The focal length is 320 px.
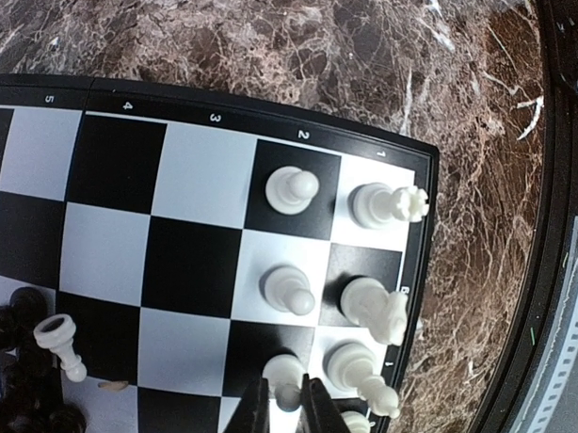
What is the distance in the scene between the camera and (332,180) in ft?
0.378

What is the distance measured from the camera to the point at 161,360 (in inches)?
3.94

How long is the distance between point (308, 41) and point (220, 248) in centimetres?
9.7

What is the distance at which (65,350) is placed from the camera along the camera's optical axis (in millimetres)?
84

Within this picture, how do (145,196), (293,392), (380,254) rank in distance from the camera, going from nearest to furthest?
(293,392) < (145,196) < (380,254)

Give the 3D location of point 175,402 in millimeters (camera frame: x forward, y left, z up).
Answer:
(101, 42, -69)

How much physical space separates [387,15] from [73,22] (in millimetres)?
153

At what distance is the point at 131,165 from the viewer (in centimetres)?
9.9

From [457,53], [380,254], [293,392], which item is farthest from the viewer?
[457,53]

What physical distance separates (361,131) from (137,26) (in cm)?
10.5

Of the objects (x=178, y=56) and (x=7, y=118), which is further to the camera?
(x=178, y=56)

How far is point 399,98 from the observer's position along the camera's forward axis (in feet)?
0.463

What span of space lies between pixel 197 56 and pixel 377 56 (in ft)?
0.275

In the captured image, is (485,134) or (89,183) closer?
(89,183)

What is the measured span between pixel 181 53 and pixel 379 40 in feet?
0.309

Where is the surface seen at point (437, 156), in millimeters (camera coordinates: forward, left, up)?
(128, -64, 26)

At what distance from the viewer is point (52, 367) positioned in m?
0.089

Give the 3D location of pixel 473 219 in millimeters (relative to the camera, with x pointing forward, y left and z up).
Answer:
(152, -98, -1)

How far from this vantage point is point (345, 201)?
116 mm

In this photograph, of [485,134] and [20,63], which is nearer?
[20,63]

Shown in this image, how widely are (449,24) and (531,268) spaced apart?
15.8 centimetres

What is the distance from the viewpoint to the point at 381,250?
120 millimetres

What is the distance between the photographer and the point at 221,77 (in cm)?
12.2
